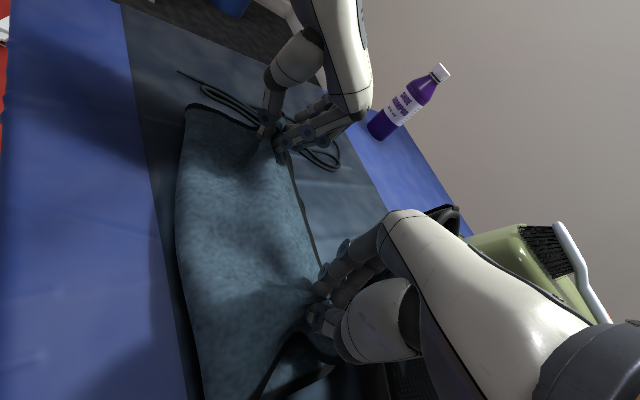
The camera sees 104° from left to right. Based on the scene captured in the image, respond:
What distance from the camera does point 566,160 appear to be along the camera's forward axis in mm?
807

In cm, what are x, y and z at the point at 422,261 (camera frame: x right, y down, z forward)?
(3.8, 2.3, 9.4)

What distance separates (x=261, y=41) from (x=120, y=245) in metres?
1.486

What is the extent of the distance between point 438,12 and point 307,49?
1.237 meters

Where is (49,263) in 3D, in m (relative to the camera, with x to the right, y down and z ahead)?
(-0.146, 0.034, 0.137)

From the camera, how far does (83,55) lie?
0.213m

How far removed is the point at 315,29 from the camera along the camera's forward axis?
168 mm

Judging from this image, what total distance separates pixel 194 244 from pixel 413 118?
46.47 inches

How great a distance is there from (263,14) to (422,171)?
155.0 cm

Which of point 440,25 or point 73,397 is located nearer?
point 73,397

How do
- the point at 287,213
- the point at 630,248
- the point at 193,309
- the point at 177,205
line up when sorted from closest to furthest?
the point at 193,309
the point at 177,205
the point at 287,213
the point at 630,248

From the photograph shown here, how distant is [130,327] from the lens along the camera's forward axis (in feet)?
0.471

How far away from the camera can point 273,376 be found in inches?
6.65

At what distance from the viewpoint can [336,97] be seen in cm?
19.2

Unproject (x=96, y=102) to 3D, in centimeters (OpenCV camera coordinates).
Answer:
(-17.5, -7.7, 19.9)

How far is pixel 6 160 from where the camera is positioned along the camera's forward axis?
0.150 metres

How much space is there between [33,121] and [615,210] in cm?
119.8

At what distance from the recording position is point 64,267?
13.9cm

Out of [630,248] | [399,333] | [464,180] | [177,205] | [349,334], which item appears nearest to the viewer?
[399,333]

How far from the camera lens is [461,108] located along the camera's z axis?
101.4 cm

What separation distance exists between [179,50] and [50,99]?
153 millimetres

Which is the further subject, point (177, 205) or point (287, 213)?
point (287, 213)

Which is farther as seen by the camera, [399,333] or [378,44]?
[378,44]
